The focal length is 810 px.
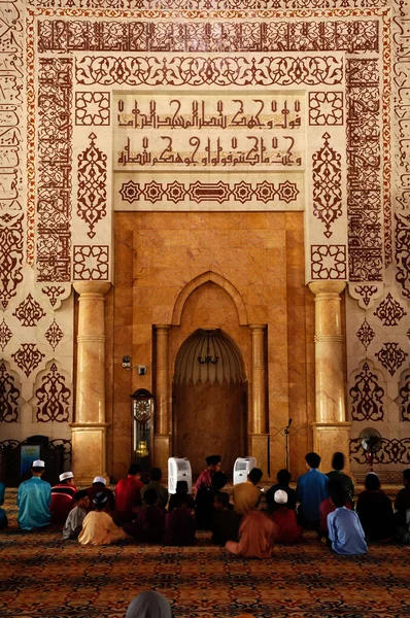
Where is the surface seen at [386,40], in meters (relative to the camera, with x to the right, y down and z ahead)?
(2.71, -4.00, 12.10)

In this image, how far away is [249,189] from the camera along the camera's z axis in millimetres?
12062

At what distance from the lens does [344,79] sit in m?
11.9

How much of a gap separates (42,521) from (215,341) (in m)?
5.58

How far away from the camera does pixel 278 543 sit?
22.4 ft

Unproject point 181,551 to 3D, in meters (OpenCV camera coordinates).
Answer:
(-0.18, 1.93, 6.45)

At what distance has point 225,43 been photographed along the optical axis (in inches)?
474

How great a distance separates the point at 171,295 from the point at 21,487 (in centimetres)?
493

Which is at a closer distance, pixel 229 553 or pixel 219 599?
pixel 219 599

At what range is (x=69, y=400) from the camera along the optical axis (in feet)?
38.1

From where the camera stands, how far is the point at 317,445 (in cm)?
1134

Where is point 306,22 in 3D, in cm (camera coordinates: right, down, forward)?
(151, -427, 1206)

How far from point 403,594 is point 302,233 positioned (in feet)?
25.4

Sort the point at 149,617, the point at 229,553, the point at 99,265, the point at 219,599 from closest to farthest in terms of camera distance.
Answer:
the point at 149,617 → the point at 219,599 → the point at 229,553 → the point at 99,265

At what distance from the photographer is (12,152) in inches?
469

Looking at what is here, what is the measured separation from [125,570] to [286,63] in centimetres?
855

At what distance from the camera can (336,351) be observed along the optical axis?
11.5 metres

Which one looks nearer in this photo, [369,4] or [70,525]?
[70,525]

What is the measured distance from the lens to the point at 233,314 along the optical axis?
1204 centimetres

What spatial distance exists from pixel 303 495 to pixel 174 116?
6580mm

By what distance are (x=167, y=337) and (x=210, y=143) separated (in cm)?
294

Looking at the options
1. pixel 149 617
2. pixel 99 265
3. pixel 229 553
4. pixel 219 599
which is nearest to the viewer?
pixel 149 617
